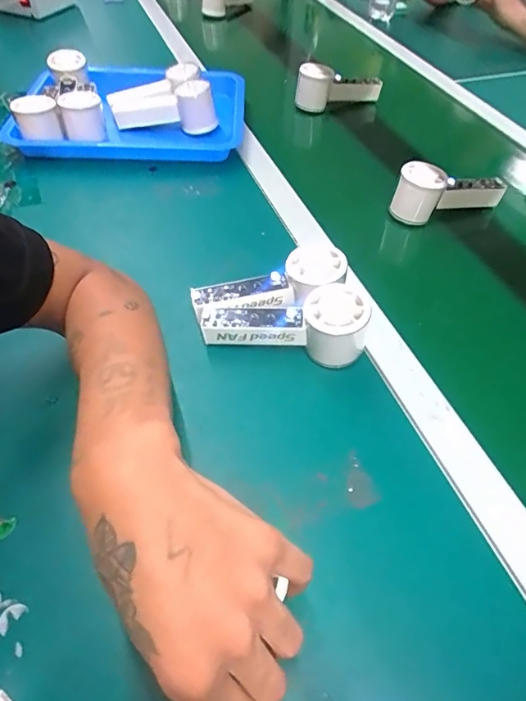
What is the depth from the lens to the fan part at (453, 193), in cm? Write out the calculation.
Edges: (397, 182), (498, 204)
Real span across the view ≈ 13.1 cm
Span in pixels = sqrt((498 - 397)^2 + (204 - 182)^2) = 103 px
Focal length ≈ 460 px
Distance from the camera = focal length * real span / span in pixels = 460 * 13.1 / 103 = 58.5 cm
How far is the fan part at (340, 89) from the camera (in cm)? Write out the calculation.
Edges: (296, 81), (378, 99)
Real span across the view ≈ 14.1 cm
Span in pixels = sqrt((378 - 296)^2 + (99 - 81)^2) = 84 px
Distance from the camera = focal length * real span / span in pixels = 460 * 14.1 / 84 = 77.2 cm
